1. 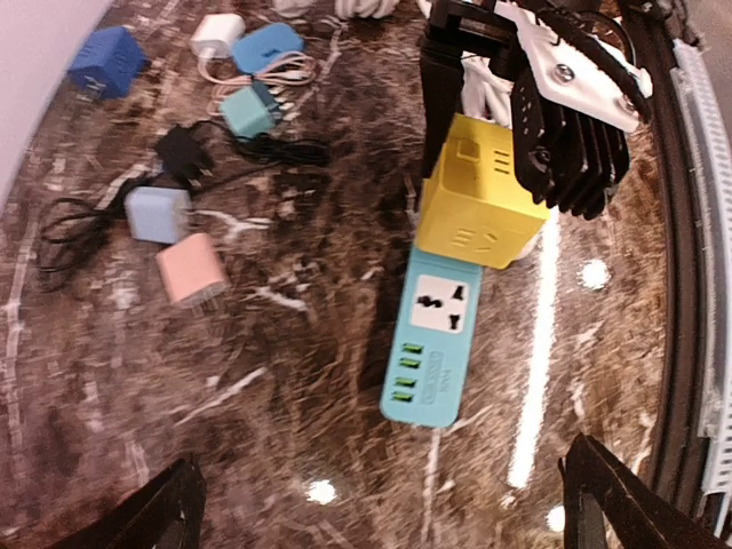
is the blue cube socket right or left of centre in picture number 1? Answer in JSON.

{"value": "left"}

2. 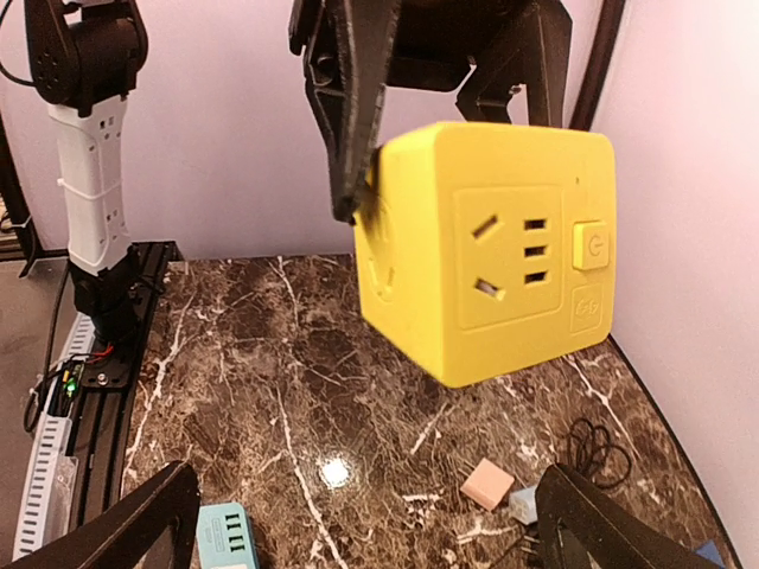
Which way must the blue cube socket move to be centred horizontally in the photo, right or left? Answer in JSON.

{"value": "right"}

